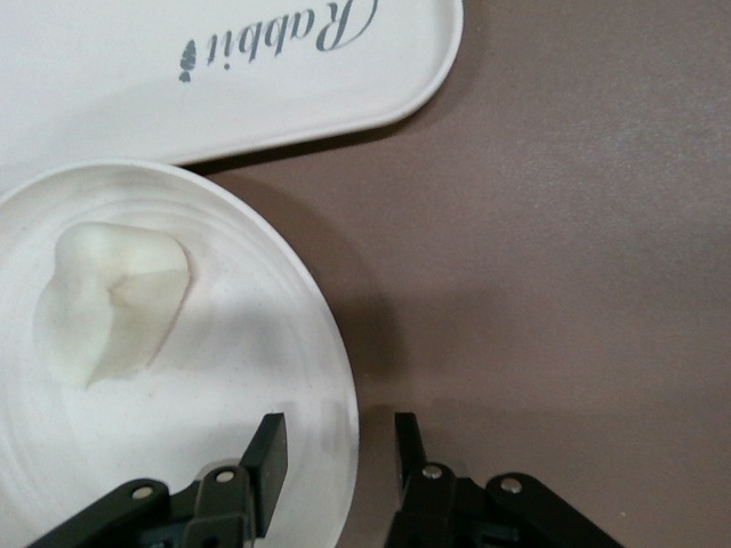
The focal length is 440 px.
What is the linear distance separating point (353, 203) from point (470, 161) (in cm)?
4.7

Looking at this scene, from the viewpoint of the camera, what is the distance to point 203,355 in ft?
0.62

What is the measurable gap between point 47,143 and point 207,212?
95 mm

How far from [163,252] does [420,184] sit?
0.364 feet

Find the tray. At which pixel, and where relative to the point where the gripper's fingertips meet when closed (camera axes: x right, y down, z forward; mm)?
(138, 91), offset (-88, -139, 26)

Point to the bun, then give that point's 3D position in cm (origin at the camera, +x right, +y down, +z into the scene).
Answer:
(107, 313), at (-10.5, 1.5, 17.7)

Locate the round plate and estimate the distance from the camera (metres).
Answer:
(257, 344), 0.183 metres

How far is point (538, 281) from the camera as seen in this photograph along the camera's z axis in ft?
0.52

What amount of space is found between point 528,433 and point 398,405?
4.9 centimetres

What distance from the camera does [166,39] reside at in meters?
0.18

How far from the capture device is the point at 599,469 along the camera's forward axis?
15.8 cm

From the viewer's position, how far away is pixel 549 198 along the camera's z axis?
15.7 centimetres

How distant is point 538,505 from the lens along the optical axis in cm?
10.0

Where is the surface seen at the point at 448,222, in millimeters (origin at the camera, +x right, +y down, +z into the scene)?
(30, -20, 165)

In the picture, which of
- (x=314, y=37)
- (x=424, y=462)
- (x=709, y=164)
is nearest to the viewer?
(x=424, y=462)

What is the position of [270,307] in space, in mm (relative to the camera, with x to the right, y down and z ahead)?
(-40, 13, 180)

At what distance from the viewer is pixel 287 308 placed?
0.578ft

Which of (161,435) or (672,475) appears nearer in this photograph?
(672,475)

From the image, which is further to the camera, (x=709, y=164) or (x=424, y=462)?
(x=709, y=164)

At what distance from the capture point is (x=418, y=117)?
166mm
